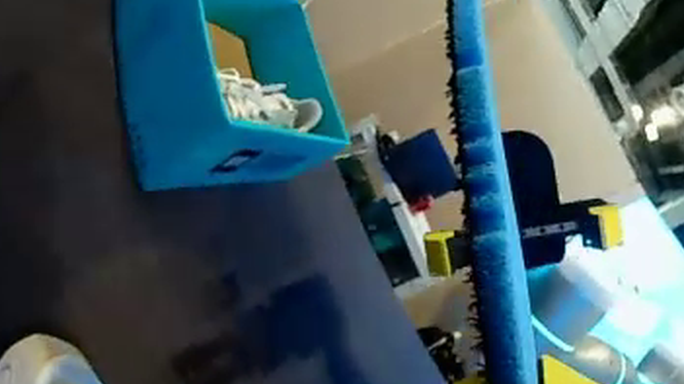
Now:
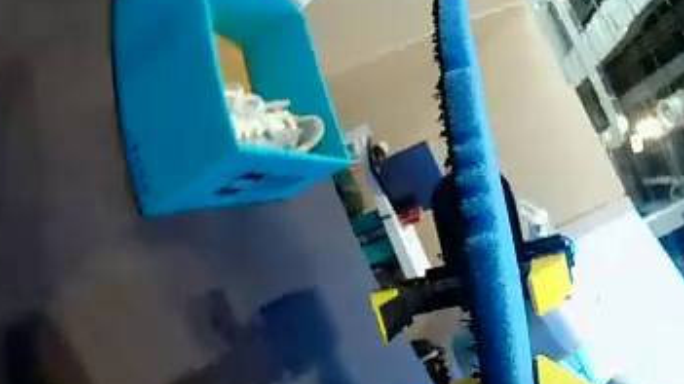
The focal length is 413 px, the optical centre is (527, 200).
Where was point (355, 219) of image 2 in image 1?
[364, 207]
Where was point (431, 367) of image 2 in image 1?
[439, 354]
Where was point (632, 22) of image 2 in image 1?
[643, 9]
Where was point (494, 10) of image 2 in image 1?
[499, 0]
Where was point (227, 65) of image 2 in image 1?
[223, 51]
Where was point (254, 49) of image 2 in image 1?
[254, 40]
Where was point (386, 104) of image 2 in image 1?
[395, 95]
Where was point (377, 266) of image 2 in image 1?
[385, 253]
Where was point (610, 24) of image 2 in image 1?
[622, 12]
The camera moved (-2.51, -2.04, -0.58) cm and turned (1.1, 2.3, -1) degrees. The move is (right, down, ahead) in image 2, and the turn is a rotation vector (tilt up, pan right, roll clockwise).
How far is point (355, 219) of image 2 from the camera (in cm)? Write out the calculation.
Same point in image 1: (364, 207)
Lens distortion: too large to triangulate
Depth by eye ≈ 172.5 cm
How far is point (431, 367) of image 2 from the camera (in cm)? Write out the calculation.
Same point in image 1: (439, 354)
Lens distortion: too large to triangulate
Depth by eye ≈ 156.5 cm
